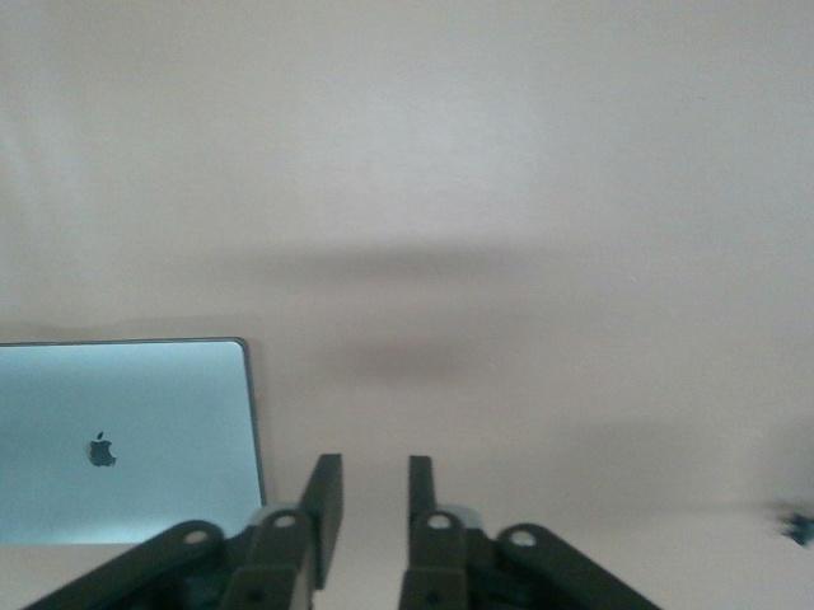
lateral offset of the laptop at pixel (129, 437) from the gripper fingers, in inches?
10.1 in left
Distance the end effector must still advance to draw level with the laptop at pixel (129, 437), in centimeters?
about 29.9 cm
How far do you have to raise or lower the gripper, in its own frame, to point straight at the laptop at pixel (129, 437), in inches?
4.0 in down
